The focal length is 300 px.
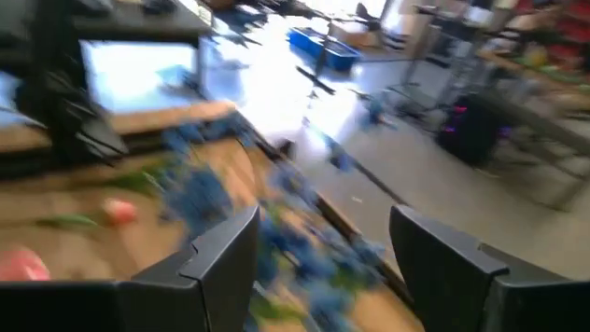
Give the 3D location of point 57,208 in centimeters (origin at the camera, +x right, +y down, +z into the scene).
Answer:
(-39.0, 7.0, 50.2)

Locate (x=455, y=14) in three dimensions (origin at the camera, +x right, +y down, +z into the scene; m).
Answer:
(1.611, -1.527, 2.985)

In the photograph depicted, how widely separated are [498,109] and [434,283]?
3.09 meters

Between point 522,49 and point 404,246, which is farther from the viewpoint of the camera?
point 522,49

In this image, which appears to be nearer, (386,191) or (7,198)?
(7,198)

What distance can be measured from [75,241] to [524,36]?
3.49 metres

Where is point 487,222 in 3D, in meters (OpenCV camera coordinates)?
(1.442, 0.423, 2.220)

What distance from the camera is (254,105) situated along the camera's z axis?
2885 millimetres

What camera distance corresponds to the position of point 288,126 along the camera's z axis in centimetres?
272.7

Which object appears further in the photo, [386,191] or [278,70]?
[278,70]

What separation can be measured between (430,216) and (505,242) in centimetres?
54.6

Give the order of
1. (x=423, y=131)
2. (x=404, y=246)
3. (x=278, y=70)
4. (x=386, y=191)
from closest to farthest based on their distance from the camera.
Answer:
(x=404, y=246), (x=386, y=191), (x=423, y=131), (x=278, y=70)

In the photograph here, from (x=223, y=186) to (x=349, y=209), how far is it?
4.985 feet

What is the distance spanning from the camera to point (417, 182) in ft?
8.04

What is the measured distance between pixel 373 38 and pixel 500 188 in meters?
3.45

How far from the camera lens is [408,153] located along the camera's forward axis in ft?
9.20

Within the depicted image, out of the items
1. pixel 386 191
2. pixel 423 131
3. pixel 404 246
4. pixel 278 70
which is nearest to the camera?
pixel 404 246

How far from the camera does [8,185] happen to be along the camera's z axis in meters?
0.52

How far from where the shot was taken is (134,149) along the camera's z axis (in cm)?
63.4

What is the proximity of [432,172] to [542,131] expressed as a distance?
0.94 metres

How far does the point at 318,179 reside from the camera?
220.8 cm

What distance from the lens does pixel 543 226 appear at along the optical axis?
2.33 m

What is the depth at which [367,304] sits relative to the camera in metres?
0.48
